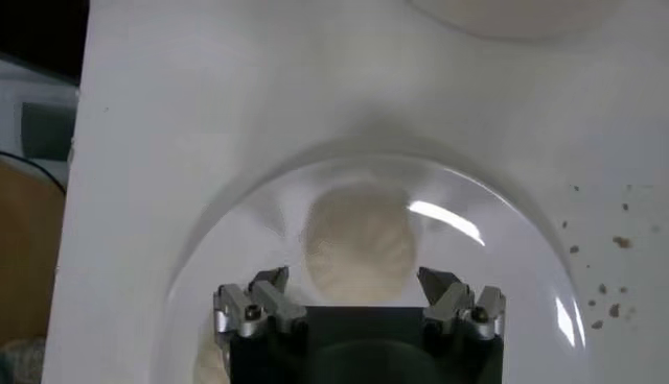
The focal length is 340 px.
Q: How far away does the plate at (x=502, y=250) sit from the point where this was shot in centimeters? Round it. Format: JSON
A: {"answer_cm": 26}
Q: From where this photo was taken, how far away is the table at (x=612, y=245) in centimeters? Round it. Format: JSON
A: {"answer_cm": 28}
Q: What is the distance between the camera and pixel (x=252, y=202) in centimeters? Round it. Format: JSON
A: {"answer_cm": 25}
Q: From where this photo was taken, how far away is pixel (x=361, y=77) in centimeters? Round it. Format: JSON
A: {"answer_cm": 27}
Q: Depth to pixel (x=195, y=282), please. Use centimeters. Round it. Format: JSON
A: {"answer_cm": 24}
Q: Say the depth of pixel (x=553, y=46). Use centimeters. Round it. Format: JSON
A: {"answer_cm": 28}
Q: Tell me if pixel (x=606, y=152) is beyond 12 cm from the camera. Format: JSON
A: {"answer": true}
